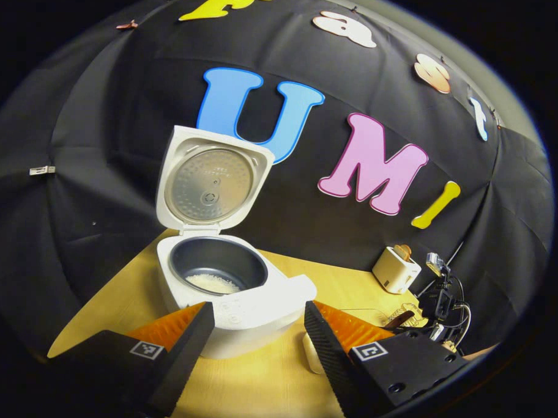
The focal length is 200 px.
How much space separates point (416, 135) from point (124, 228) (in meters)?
1.132

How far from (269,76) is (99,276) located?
969 mm

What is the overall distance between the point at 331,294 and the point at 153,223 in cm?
72.8

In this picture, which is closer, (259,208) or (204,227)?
(204,227)

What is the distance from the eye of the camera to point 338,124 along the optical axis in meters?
0.503

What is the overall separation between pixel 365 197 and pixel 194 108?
617 mm

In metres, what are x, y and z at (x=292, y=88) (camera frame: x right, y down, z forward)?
(0.044, -0.372, 0.442)

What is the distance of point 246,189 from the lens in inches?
18.36

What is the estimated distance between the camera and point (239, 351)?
250 millimetres

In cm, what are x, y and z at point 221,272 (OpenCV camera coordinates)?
(-14.7, 18.8, 46.8)

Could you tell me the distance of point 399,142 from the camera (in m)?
0.527

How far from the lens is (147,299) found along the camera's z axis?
0.317 meters

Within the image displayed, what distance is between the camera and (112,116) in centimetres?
39.3

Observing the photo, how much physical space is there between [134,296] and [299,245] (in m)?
0.577

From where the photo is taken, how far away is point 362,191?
612 millimetres

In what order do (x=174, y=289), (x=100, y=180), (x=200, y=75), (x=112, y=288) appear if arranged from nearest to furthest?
(x=174, y=289), (x=112, y=288), (x=200, y=75), (x=100, y=180)

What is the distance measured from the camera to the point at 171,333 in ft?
0.257

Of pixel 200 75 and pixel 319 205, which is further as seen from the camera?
pixel 319 205

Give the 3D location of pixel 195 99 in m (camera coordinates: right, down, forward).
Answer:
(-0.221, -0.352, 0.429)

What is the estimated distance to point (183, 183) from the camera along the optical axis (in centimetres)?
35.2

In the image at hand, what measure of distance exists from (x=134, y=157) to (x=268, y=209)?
48.9 cm

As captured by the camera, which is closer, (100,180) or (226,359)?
(226,359)

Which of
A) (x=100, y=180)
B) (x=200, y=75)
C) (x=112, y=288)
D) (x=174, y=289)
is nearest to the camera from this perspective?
(x=174, y=289)
